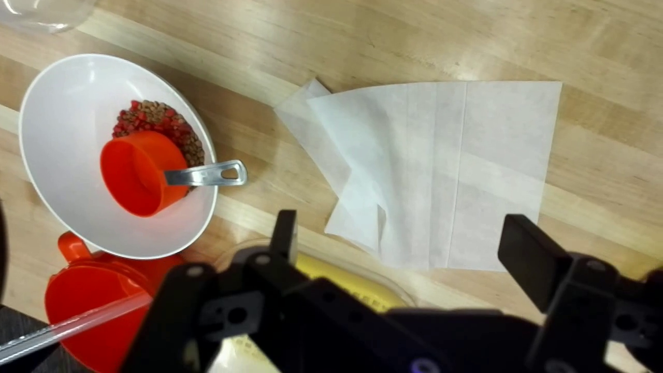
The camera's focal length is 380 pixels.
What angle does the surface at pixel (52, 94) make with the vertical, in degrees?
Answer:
31 degrees
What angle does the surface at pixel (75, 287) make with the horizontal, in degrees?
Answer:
31 degrees
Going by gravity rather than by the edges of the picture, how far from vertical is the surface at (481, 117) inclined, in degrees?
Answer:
89 degrees
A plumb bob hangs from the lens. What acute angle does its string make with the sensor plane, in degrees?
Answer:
67 degrees
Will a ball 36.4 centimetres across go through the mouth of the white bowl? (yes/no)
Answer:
no
